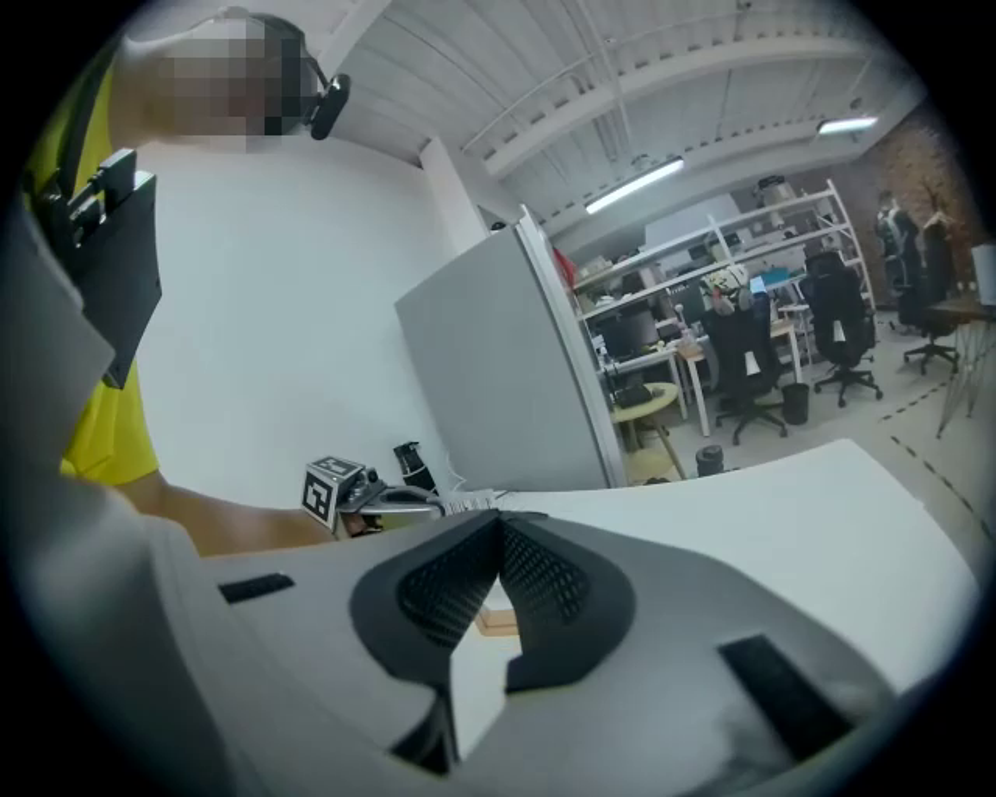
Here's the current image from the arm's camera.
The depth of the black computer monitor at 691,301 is 1.847 meters.
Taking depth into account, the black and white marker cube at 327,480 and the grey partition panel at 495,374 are 0.511 meters apart.
